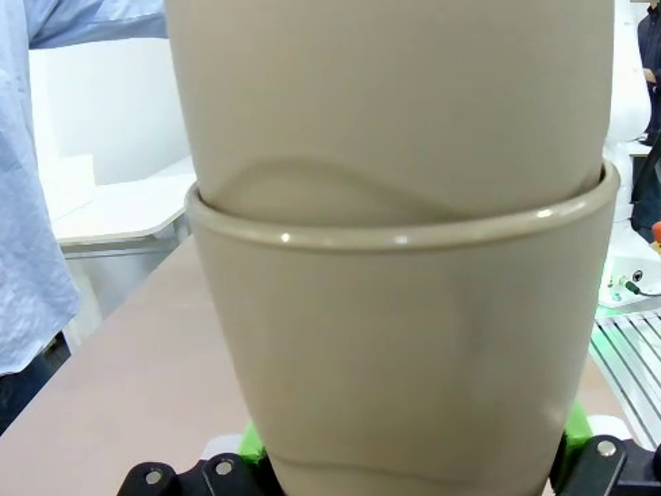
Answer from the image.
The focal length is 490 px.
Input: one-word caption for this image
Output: Stacking
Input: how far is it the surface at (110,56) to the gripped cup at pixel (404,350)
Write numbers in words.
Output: Two hundred fifty-one centimetres.
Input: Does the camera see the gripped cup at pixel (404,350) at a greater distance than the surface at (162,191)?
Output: No.
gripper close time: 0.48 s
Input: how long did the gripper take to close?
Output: The gripper took 0.48 s to close.
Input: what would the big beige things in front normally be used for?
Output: holding drinks
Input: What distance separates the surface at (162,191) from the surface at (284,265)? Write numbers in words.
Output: One hundred forty-nine centimetres.
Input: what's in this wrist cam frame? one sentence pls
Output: Two stacked beige cups fill the view close to a gripper with black and green fingers, with a table, a person in a light blue top and some white equipment behind.
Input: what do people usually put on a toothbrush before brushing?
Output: toothpaste
